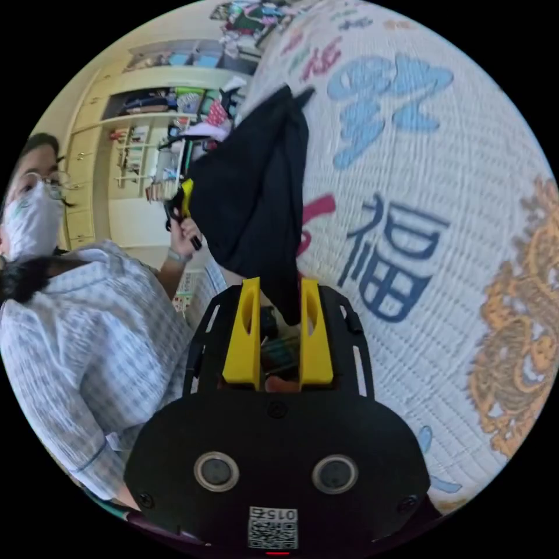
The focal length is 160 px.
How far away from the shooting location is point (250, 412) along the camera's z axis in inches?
1.69

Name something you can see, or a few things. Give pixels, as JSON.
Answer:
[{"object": "shirt", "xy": [250, 186]}, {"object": "bedspread", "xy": [437, 145]}]

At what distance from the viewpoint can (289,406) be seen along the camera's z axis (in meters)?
0.045

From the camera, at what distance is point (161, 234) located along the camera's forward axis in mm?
2249

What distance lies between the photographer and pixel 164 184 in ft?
5.246

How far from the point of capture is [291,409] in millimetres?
44

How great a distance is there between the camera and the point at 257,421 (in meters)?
0.040

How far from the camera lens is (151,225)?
2.094 metres

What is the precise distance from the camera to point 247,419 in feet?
0.134
